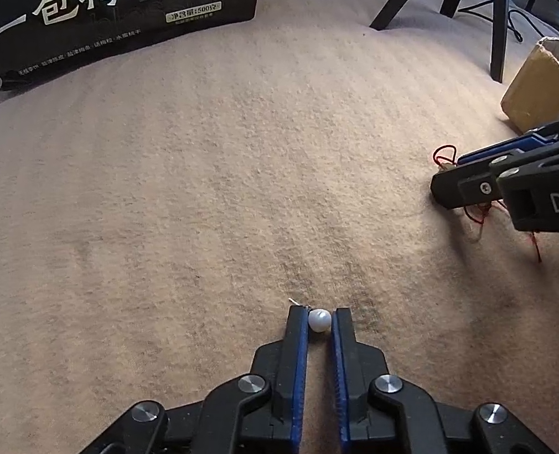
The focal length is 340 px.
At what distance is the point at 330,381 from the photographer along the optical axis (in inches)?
4.37

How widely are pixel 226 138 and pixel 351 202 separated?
0.073 meters

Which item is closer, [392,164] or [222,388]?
[222,388]

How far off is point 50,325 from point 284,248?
0.109m

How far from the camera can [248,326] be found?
4.80 inches

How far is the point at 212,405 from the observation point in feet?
0.235

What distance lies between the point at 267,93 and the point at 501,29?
216 mm

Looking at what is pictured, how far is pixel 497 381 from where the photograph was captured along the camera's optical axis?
0.106m

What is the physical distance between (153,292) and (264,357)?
0.058 m

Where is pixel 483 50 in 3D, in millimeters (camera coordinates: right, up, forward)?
(197, 178, 261)

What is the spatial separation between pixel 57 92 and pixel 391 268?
0.831ft

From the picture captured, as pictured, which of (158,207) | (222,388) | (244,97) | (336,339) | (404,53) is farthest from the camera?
(404,53)

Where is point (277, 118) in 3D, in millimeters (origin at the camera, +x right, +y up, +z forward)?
(-2, 60, 182)

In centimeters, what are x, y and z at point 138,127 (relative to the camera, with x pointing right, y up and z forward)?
(-8.2, 5.7, 17.8)

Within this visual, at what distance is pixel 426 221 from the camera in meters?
0.147

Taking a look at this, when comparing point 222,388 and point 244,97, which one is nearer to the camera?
point 222,388

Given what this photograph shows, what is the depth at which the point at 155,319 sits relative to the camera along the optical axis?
0.122 m

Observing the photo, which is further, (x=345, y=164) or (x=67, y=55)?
(x=67, y=55)

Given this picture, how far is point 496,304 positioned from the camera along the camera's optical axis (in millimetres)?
124

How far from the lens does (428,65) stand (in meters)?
0.229

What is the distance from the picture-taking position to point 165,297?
0.417ft

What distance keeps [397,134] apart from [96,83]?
20.7cm

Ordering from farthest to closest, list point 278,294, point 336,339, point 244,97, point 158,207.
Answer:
point 244,97 > point 158,207 > point 278,294 > point 336,339
